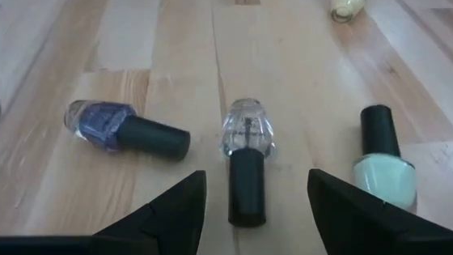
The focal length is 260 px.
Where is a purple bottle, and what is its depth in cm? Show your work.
Location: (103, 122)
Edges: (64, 120), (189, 136)
Apparent span = sqrt((189 - 64)**2 + (136 - 120)**2) = 126 px
True span ~ 6.5 cm
Depth = focal length * true span / apparent span = 260 * 6.5 / 126 = 13.4 cm
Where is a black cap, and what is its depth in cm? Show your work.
Location: (143, 135)
Edges: (118, 129), (188, 145)
Apparent span = sqrt((188 - 118)**2 + (145 - 129)**2) = 72 px
True span ~ 3.5 cm
Depth = focal length * true span / apparent span = 260 * 3.5 / 72 = 12.6 cm
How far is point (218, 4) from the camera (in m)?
0.23
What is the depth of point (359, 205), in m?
0.07
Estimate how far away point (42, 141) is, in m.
0.14
